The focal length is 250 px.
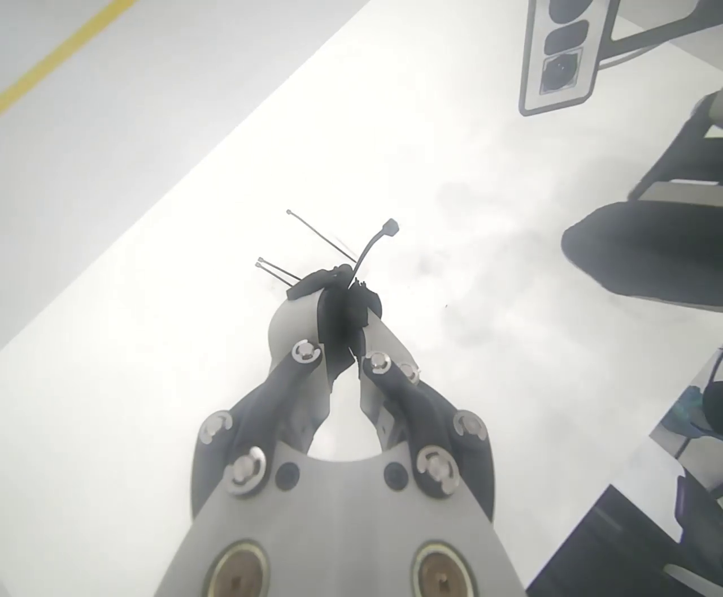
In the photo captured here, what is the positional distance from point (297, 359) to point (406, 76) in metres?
0.42

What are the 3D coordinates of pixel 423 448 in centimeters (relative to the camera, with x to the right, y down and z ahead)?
(1.9, 3.8, 6.3)

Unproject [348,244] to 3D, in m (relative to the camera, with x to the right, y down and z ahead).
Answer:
(0.001, -0.065, 0.312)

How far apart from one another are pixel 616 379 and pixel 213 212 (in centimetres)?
50.6

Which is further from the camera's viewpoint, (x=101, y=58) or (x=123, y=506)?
(x=101, y=58)

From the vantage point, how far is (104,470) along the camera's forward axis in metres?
0.29

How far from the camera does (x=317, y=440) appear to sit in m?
0.28

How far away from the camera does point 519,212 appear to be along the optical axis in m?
0.30

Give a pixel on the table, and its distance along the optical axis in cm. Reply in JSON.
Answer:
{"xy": [170, 317], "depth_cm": 31.5}

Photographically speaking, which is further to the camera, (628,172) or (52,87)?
(52,87)

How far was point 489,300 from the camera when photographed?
28.8cm

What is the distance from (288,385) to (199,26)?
1.90 meters

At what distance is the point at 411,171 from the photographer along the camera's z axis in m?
0.32

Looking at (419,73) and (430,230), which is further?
(419,73)

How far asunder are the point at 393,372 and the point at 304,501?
4.5 centimetres

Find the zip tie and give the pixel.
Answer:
(390, 227)

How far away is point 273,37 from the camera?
1.18m

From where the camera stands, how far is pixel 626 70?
0.32 m

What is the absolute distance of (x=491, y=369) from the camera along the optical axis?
0.28m
